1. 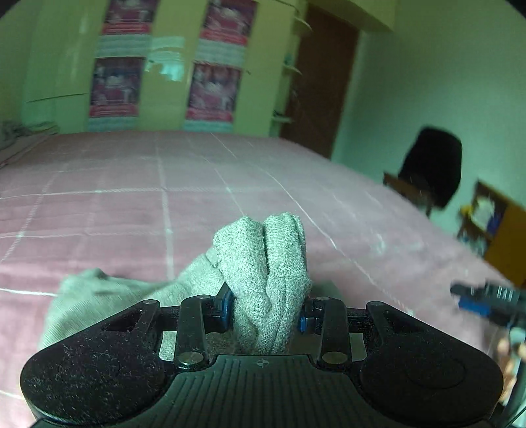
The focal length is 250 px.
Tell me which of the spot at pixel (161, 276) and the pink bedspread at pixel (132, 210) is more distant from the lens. the pink bedspread at pixel (132, 210)
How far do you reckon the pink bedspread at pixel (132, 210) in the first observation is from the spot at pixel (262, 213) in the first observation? 250 mm
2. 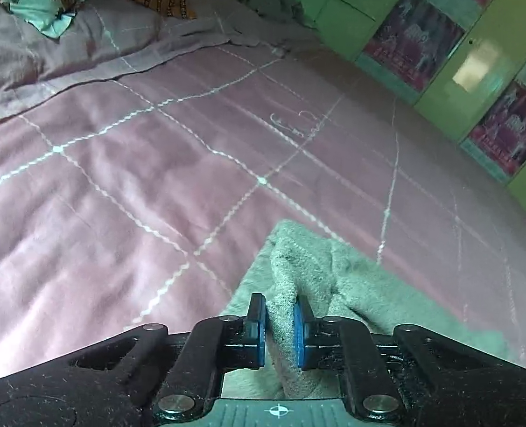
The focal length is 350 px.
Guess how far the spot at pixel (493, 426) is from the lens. 45 mm
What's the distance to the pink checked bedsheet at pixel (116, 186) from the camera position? 266 mm
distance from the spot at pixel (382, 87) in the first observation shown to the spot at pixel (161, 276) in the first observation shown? 3187 mm
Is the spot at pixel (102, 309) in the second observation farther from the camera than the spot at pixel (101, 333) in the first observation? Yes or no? yes
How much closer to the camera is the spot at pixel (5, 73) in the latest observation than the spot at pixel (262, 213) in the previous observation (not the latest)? 224 mm
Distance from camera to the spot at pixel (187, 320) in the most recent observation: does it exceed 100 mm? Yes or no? yes
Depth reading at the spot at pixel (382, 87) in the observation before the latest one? 2424 mm
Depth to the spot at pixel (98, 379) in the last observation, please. 65 mm
